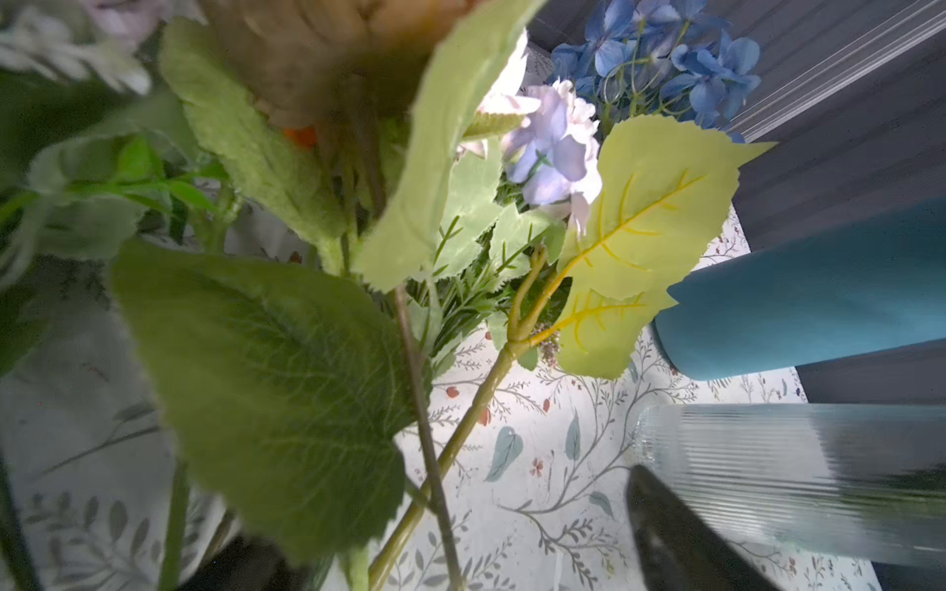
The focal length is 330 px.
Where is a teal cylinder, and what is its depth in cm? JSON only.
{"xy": [835, 294], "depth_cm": 22.3}
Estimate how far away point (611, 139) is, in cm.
18.1
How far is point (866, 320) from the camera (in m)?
0.22
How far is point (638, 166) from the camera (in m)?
0.19
